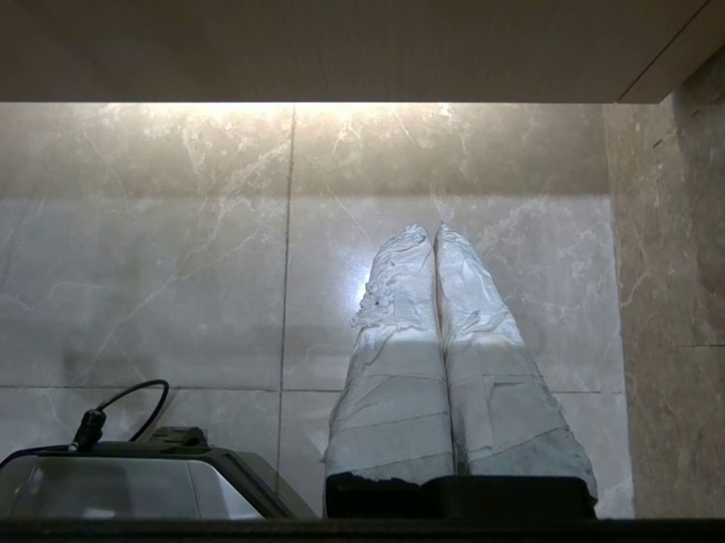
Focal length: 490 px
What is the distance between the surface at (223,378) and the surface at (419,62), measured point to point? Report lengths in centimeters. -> Around 54.1 centimetres.
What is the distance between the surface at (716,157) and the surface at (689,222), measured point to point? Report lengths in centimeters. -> Around 8.4 centimetres.
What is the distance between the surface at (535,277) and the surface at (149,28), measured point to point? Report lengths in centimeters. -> Around 61.2 centimetres.
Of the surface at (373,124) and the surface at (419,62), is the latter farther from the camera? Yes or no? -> No.
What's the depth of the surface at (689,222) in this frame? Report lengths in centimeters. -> I'd say 56.5 centimetres.
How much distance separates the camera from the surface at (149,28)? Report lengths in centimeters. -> Roughly 50.4 centimetres.
